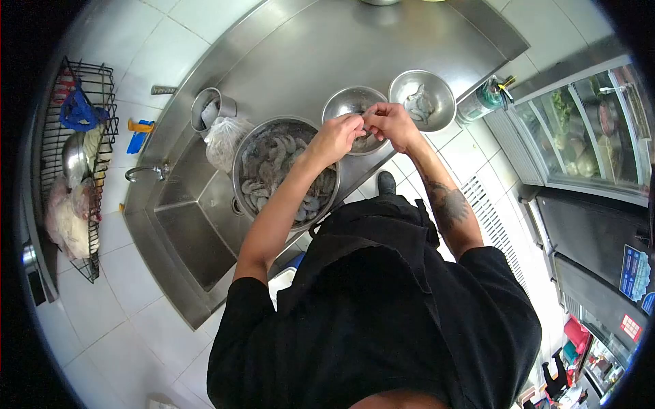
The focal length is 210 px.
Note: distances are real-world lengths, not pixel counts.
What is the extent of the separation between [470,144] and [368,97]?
111.5cm

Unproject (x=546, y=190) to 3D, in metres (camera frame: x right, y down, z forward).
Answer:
(1.531, -0.150, 1.036)

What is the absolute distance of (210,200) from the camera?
3.462 feet

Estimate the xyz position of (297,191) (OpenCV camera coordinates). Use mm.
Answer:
(-83, -33, 371)

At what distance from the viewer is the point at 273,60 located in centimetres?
59.7

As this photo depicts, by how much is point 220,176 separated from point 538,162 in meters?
1.973

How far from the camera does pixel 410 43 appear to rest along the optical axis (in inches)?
22.16

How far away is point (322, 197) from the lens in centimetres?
55.3

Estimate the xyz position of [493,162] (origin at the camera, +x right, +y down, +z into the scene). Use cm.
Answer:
(114.2, -36.4, 128.4)

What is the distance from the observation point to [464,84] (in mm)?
516

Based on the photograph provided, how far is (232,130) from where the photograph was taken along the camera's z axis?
1.740ft

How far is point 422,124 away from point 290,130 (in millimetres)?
386

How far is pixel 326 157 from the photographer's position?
36.6 cm

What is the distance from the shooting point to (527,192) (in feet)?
3.822

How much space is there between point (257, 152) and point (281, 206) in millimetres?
267

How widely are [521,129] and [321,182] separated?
131.0cm

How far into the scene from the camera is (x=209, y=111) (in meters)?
0.568

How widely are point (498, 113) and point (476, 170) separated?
18.54 inches
